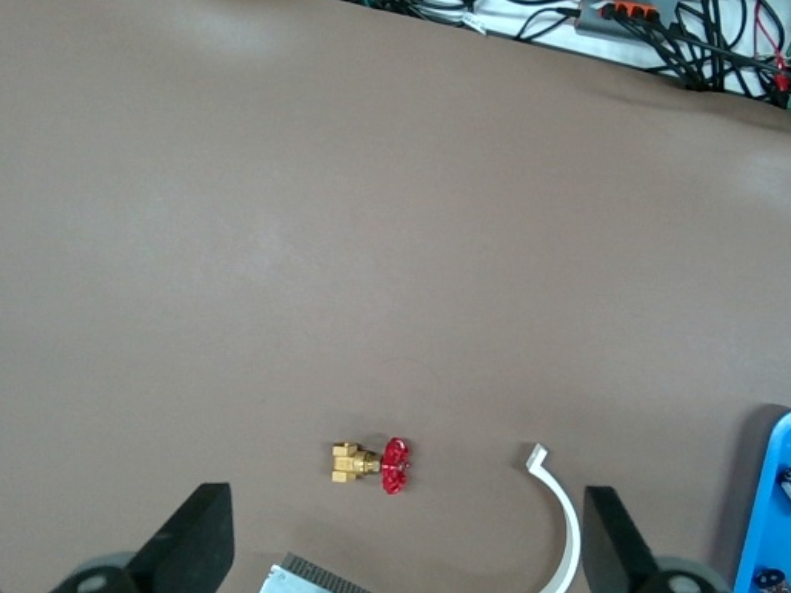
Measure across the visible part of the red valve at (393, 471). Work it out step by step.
Physical size: about 5.0 cm
Edge pixels: (390, 494), (399, 439)
Apparent size = sqrt((399 - 390)^2 + (494 - 439)^2) = 56 px
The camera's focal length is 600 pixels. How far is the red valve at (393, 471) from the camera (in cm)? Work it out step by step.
Depth = focal length * physical size / apparent size = 600 * 5.0 / 56 = 53.6 cm
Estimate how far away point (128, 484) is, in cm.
58.5
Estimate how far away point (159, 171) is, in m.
0.606
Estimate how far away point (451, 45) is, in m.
0.624
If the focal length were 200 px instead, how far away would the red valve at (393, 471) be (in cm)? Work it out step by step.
Depth = focal length * physical size / apparent size = 200 * 5.0 / 56 = 17.9 cm
